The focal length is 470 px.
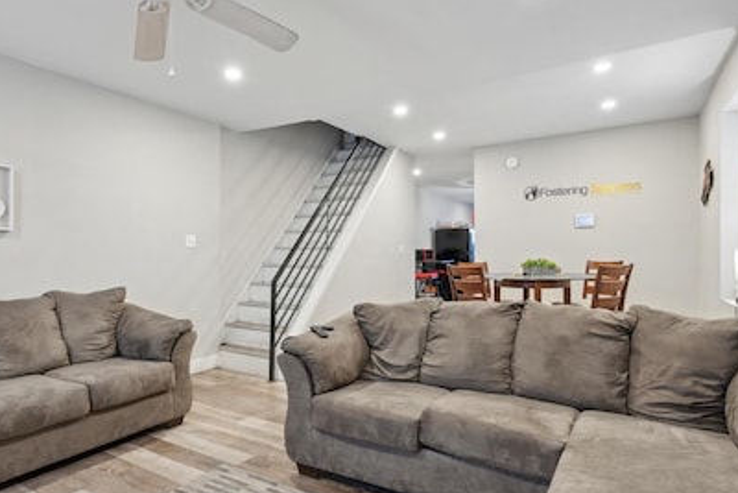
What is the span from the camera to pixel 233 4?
6.58 ft

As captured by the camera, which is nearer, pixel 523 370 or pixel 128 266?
pixel 523 370

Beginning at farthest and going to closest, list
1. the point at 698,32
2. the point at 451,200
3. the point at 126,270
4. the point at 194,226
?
the point at 451,200, the point at 194,226, the point at 126,270, the point at 698,32

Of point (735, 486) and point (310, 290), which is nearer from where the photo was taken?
point (735, 486)

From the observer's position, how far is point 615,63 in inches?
164

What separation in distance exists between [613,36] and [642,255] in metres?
3.68

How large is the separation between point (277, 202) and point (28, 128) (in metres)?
3.30

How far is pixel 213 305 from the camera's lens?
5102mm

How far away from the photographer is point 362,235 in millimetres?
6352

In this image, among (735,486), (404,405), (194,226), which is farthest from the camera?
(194,226)

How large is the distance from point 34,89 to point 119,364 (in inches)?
87.6

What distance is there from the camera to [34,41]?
3.00 m

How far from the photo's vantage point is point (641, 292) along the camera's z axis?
6.24 metres

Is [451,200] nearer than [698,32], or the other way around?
[698,32]

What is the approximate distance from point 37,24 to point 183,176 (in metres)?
2.04

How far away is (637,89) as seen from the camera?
191 inches

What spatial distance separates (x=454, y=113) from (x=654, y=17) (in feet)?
8.26

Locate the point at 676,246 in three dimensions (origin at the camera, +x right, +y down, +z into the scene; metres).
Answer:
(3.58, 0.00, 6.05)

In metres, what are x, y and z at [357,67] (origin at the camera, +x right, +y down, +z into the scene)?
(-0.12, -1.41, 3.74)

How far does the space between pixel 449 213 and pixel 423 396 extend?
1005 centimetres

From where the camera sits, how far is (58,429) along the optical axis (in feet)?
8.37

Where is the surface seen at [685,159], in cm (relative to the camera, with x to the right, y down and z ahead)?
(362, -101, 595)

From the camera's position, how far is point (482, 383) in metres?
2.75
